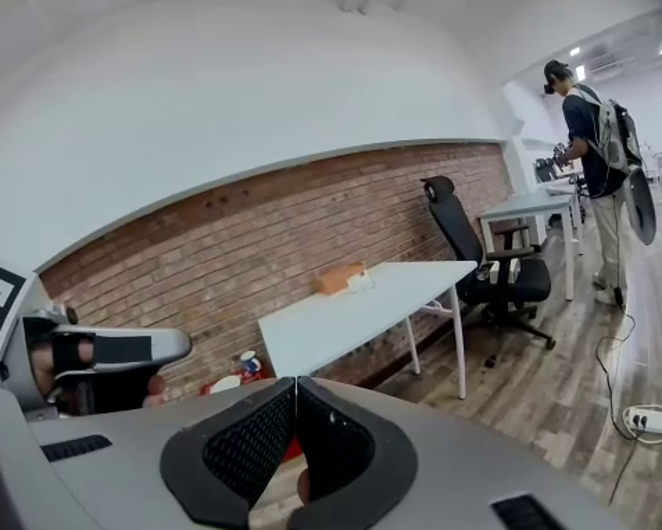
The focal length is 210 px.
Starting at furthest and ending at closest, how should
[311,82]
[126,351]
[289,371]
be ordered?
[311,82] → [289,371] → [126,351]

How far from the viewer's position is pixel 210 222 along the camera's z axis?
901 millimetres

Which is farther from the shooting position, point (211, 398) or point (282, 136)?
point (282, 136)

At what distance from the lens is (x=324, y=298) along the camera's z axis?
966mm

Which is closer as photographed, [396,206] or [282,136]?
[282,136]

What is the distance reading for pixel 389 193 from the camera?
1341mm

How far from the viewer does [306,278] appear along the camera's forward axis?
3.589ft

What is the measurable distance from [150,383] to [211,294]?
881 mm

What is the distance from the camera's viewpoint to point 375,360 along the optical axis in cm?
128.2

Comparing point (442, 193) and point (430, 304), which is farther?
point (442, 193)

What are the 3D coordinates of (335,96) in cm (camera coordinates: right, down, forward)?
(5.7, -96.5, 104.5)

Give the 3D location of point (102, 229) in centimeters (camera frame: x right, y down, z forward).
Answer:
(-98.3, -17.7, 59.0)

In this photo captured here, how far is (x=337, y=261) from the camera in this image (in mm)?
1172

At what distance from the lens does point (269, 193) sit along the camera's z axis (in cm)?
102.6

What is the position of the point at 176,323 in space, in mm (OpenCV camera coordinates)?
(-732, 282, 816)

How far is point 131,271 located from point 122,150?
1.870ft

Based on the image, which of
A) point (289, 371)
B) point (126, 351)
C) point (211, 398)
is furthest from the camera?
point (289, 371)

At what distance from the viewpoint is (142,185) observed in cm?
64.6

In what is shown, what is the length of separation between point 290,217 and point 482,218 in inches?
68.43

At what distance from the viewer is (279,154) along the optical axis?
90.8 centimetres

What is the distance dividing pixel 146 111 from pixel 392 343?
1880 mm

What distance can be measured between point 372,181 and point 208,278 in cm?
110.2

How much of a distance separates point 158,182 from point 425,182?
1483 millimetres
